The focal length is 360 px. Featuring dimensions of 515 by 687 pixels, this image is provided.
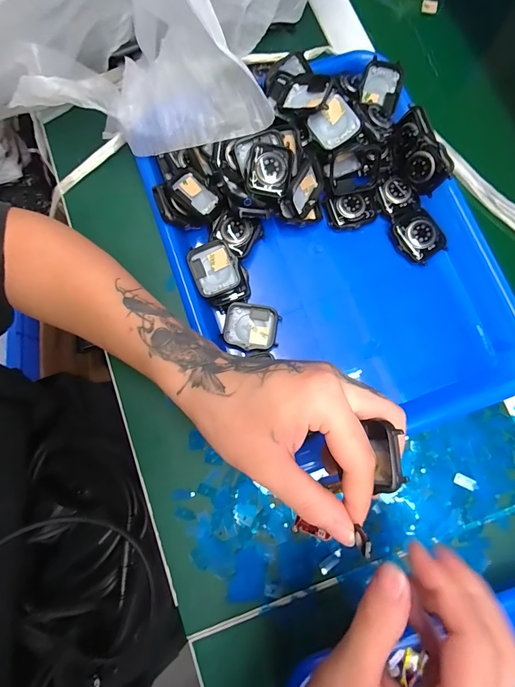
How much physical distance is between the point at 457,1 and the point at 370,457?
226.1 cm

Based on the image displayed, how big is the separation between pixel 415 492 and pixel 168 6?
1.364 ft

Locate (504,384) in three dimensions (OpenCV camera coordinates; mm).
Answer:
(189, 31, 280)

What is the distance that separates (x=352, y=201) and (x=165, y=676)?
45.25 inches

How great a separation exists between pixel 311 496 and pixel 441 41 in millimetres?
2354

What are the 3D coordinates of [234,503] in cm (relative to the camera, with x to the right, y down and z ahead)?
(-1.8, 12.6, 29.1)

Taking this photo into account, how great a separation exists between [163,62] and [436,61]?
219.8cm

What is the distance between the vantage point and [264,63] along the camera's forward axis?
1.112 ft

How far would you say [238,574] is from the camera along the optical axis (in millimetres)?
284

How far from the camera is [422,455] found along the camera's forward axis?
297 mm

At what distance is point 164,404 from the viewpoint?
29.4 cm

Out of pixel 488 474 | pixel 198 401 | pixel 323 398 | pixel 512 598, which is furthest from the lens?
pixel 488 474

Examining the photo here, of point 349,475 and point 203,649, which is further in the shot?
point 203,649

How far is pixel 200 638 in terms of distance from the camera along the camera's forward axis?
10.93 inches

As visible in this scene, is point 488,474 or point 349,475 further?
point 488,474

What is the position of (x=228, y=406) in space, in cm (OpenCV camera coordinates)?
(-1.6, 3.3, 19.6)

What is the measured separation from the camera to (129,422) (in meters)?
0.293

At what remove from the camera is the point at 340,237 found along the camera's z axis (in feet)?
1.047

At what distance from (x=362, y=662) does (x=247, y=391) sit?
0.447 ft

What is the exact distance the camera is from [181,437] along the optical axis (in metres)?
0.297

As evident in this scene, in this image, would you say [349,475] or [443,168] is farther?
[443,168]

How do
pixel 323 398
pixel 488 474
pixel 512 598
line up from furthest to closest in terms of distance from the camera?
pixel 488 474 → pixel 512 598 → pixel 323 398

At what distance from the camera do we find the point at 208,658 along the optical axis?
279 millimetres
